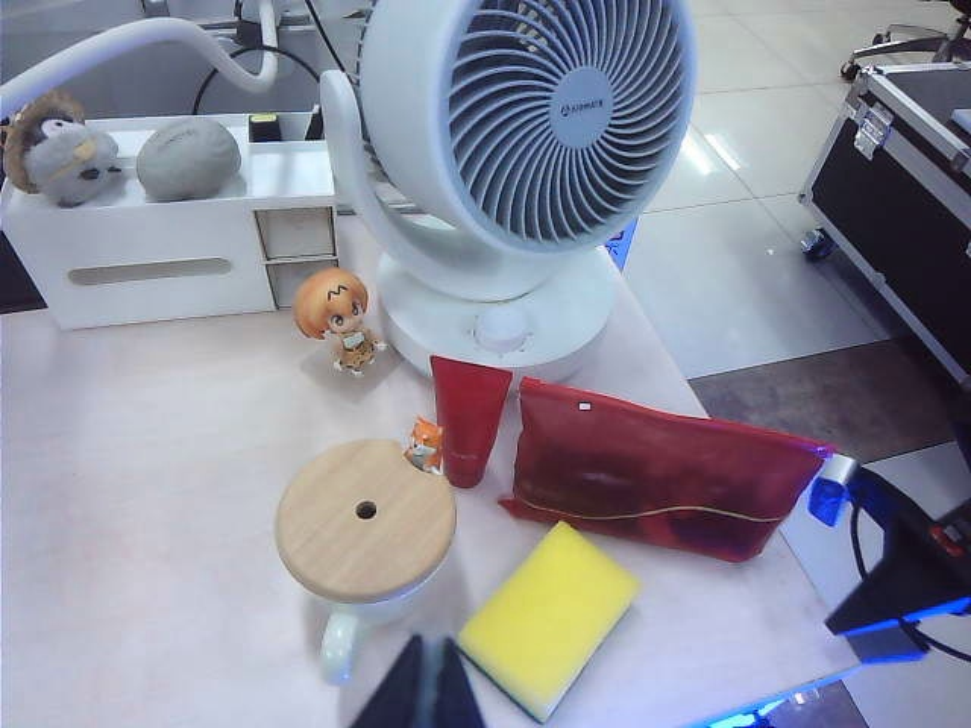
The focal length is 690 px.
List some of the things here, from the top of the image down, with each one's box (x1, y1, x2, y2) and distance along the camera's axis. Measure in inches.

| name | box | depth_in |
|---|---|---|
| white fan | [322, 0, 695, 379] | 15.8 |
| penguin plush toy | [3, 91, 121, 208] | 18.8 |
| white desk organizer | [0, 115, 337, 329] | 21.1 |
| gray stone | [137, 117, 241, 202] | 19.8 |
| orange-haired anime figurine | [293, 267, 387, 376] | 19.8 |
| red tube | [431, 356, 511, 488] | 17.7 |
| red pencil case | [501, 378, 834, 561] | 18.4 |
| mug with wooden lid | [276, 440, 455, 684] | 15.7 |
| yellow sponge | [458, 522, 639, 722] | 16.5 |

